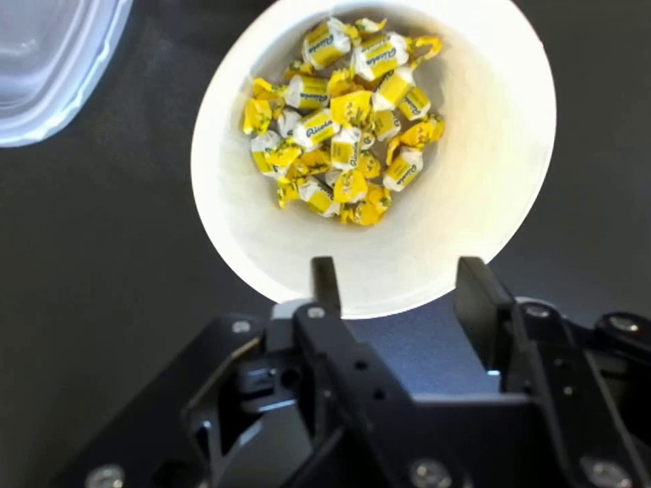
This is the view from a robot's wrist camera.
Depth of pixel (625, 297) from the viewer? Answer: It's about 0.403 metres away.
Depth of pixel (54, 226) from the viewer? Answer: It's about 0.281 metres away.
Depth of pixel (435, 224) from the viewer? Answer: It's about 0.276 metres away.
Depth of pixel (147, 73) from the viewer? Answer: It's about 0.253 metres away.
